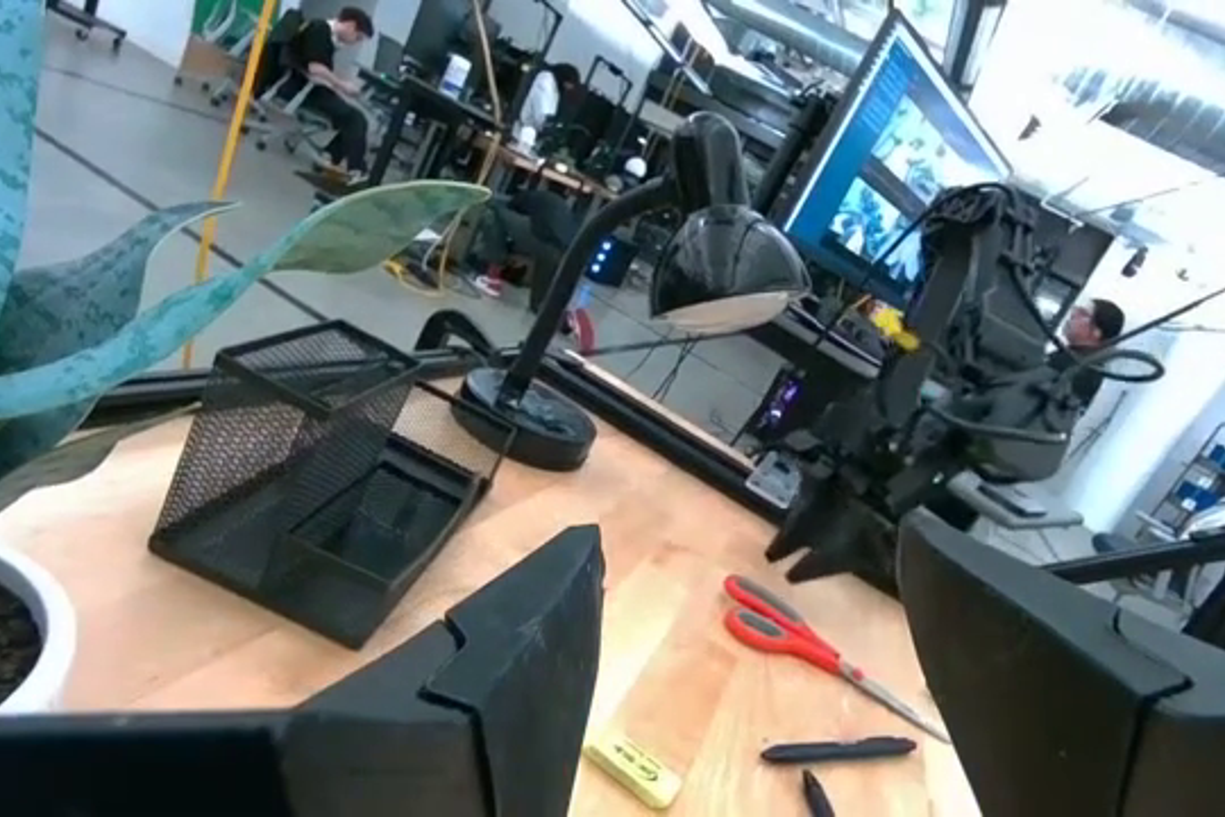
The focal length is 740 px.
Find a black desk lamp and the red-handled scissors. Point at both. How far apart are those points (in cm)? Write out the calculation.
Black desk lamp: pixel (729, 275), depth ~ 55.1 cm
Red-handled scissors: pixel (765, 620), depth ~ 54.7 cm
Difference in the image plane ~ 25.9 cm
Depth difference = 55.1 - 54.7 = 0.4 cm
Distance = sqrt(difference in the image plane**2 + depth difference**2) = sqrt(25.9**2 + 0.4**2) = 25.9 cm
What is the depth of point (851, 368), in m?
1.217
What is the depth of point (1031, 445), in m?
0.507
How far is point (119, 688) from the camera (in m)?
0.259
